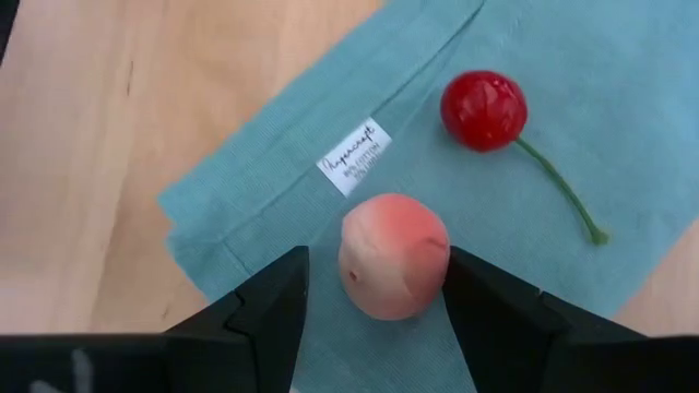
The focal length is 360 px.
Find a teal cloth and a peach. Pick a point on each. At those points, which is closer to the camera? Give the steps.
Teal cloth: pixel (612, 109), depth ≈ 11.3 cm
Peach: pixel (392, 269), depth ≈ 9.2 cm
Compare the depths: 9.2 < 11.3
Answer: peach
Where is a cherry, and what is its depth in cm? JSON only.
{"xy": [484, 111], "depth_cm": 10.2}
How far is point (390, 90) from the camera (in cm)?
12.1
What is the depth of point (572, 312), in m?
0.066
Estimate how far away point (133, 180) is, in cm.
12.4
